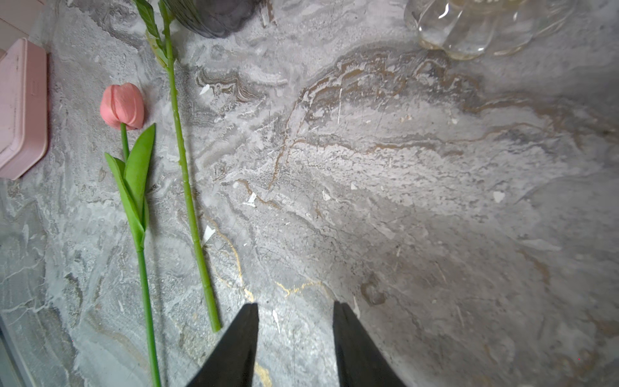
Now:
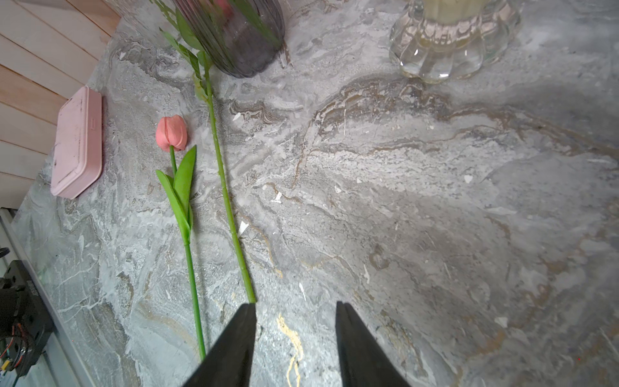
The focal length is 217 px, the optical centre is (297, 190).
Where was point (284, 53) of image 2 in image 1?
[267, 7]
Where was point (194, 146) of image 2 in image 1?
[153, 125]
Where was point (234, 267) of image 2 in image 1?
[196, 282]
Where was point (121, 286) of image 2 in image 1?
[69, 290]
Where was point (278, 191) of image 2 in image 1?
[251, 191]
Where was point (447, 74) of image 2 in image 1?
[482, 48]
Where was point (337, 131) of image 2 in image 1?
[329, 118]
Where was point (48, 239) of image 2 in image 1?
out of view
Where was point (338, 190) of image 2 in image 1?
[326, 196]
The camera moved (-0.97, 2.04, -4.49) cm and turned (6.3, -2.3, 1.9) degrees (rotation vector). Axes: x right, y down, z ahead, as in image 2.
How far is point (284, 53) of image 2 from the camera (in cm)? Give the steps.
Same point in image 1: (267, 7)
Lens distortion: small, but non-square pixels can throw off triangulation
Estimated depth ≈ 26.7 cm
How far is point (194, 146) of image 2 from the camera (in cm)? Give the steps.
Same point in image 1: (153, 125)
Lens distortion: small
With the camera's turn undone = (153, 125) rotated by (-6.3, 2.3, -1.9) degrees = (167, 156)
Parallax in x = 167 - 194 = -27 px
Pixels from centre = 167 - 297 = -130 px
Depth = (focal length · move right - pixels from centre · move ahead) / parallax = (217 · (-0.97) - (-130) · (-4.49)) / (-27) = (-210.49 - 583.7) / (-27) = -794.19 / (-27) = 29.4 cm
